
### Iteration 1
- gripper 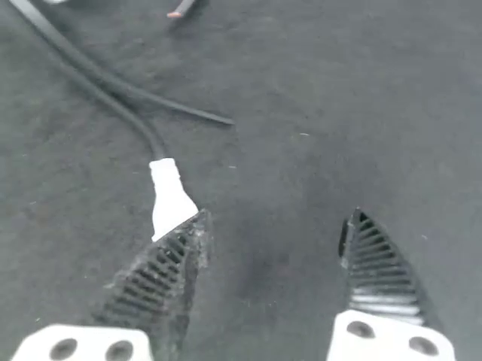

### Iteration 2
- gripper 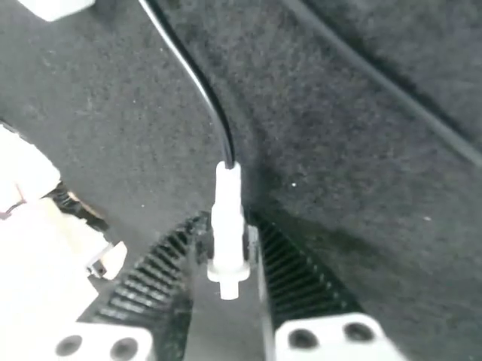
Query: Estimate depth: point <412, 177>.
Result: 0.096 metres.
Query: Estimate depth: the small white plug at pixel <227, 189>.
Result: 0.118 metres.
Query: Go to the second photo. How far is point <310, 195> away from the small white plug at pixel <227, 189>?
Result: 0.029 metres.
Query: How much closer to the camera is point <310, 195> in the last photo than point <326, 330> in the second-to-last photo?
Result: 0.106 metres.
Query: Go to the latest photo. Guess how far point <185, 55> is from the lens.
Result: 0.105 metres.
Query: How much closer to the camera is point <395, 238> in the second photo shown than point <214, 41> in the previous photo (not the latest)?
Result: 0.048 metres.
